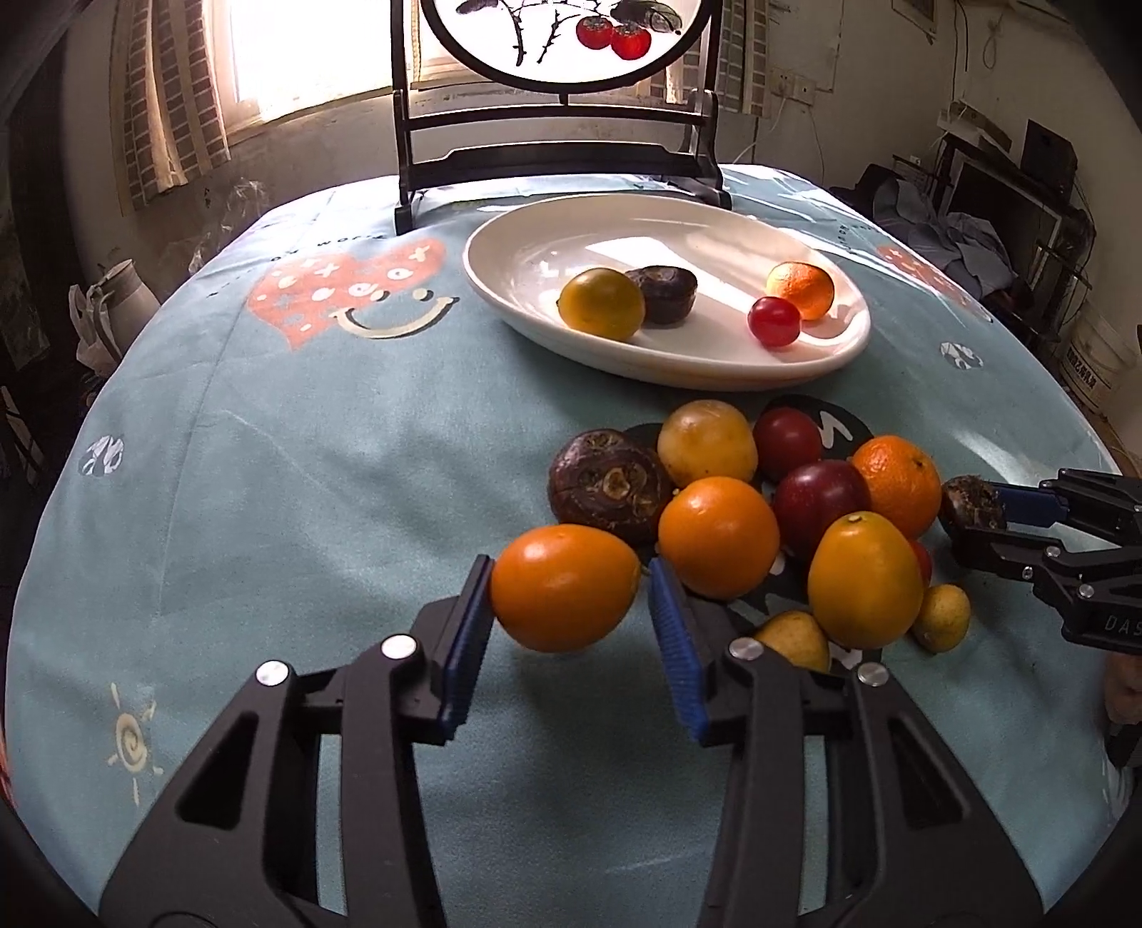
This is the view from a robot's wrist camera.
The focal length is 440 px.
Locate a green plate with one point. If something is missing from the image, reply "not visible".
not visible
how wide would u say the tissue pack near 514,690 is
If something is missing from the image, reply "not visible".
not visible
